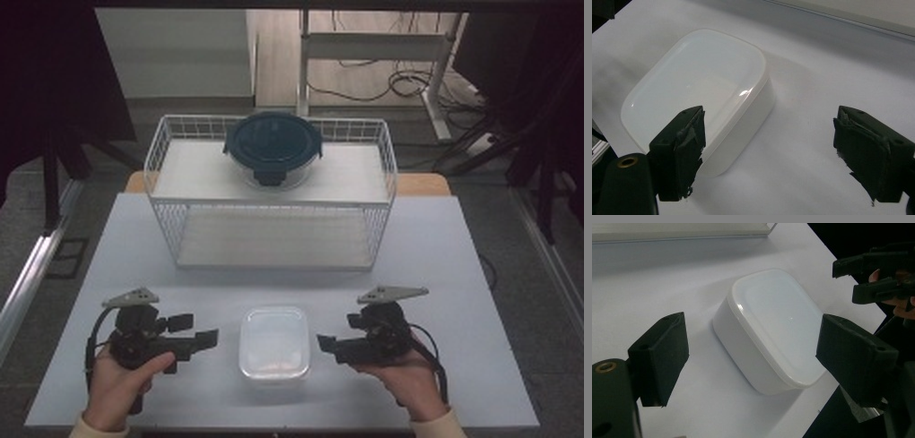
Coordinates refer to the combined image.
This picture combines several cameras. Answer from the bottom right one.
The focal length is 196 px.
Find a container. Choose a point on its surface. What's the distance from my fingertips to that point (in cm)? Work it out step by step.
Where the fingertips would meet: at (748, 322), depth ~ 10.8 cm
Container: at (774, 326), depth ~ 18.4 cm
Ahead = object depth - fingertip depth = 18.4 - 10.8 = 7.6 cm
Right of the fingertips ~ 2.8 cm
Down from the fingertips ~ 0.1 cm
Straight-line distance = sqrt(ahead**2 + right**2 + down**2) = sqrt(7.6**2 + 2.8**2 + 0.1**2) = 8.1 cm
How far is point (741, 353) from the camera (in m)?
0.201
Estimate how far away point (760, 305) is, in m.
0.187
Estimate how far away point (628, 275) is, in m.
0.207
